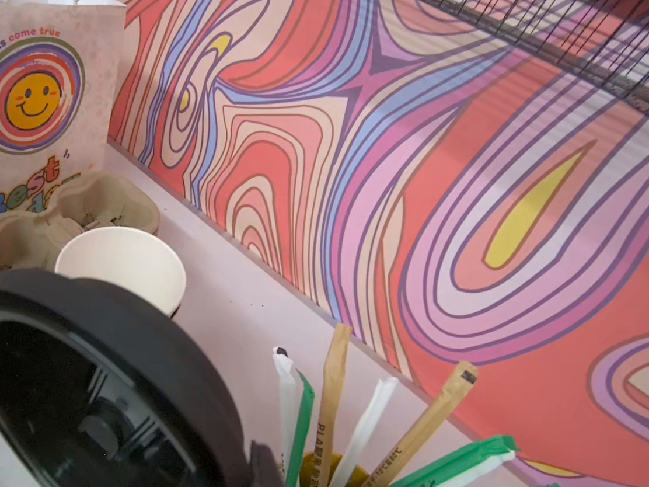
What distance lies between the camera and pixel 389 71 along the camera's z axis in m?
0.502

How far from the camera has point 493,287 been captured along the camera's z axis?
539 millimetres

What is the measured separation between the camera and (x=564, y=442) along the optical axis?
1.834 feet

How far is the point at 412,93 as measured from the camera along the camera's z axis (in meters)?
0.501

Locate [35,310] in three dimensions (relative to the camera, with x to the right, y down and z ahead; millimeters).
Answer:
(-66, 14, 77)

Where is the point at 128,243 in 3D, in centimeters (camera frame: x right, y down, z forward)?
(-15.3, 0.0, 28.0)

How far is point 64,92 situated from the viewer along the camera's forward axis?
1.158ft

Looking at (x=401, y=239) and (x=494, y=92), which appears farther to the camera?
(x=401, y=239)

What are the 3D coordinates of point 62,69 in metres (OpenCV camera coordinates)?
(-0.255, -0.161, 0.334)

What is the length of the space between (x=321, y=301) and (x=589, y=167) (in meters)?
0.345

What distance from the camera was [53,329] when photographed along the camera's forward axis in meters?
0.076

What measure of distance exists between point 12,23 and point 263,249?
17.39 inches

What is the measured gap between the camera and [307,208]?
1.953 feet

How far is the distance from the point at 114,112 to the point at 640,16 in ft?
2.331

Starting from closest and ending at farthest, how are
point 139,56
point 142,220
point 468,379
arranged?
point 468,379 → point 142,220 → point 139,56

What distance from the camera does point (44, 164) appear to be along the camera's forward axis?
0.375m

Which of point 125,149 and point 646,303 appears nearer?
point 646,303

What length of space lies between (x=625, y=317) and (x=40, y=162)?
0.641m

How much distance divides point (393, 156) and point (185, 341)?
472mm

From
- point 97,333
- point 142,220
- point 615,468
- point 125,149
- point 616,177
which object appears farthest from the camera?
point 125,149

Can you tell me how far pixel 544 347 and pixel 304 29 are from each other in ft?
1.518

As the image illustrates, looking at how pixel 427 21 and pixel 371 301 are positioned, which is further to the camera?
pixel 371 301

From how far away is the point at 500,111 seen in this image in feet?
1.574
